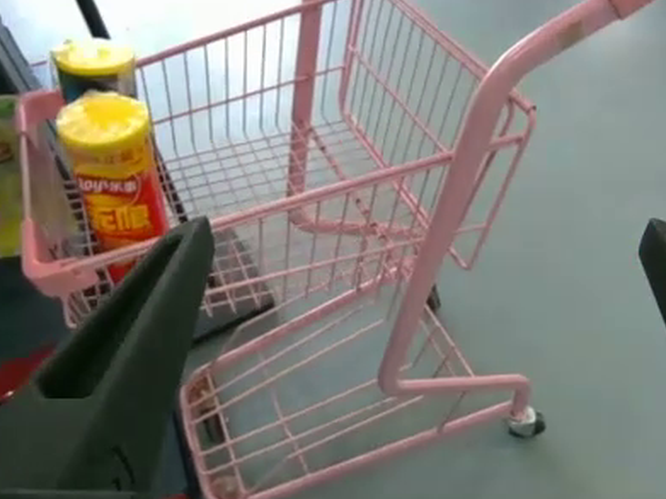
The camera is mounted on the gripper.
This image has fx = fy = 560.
Input: Where in the image do you see the cart, and how far from the camera (in m)?
Output: <554, 34>, 0.439 meters
Input: what depth is the spot at pixel <266, 382> at
Output: 1.149 meters
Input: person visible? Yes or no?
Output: No
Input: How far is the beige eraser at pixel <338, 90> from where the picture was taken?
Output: I don't see the beige eraser anywhere in the frame.
